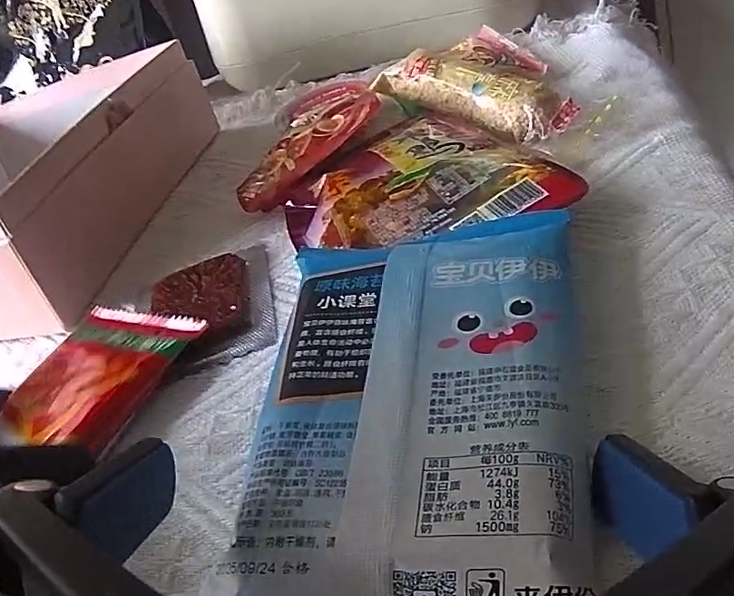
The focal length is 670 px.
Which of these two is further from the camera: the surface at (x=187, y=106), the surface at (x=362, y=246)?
surface at (x=187, y=106)
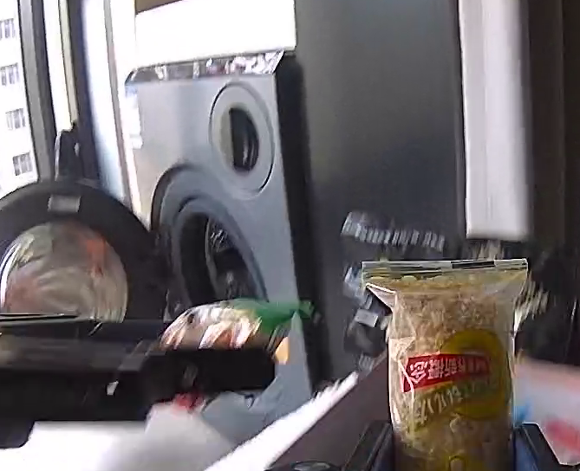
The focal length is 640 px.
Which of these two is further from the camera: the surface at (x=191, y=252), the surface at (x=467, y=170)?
surface at (x=191, y=252)
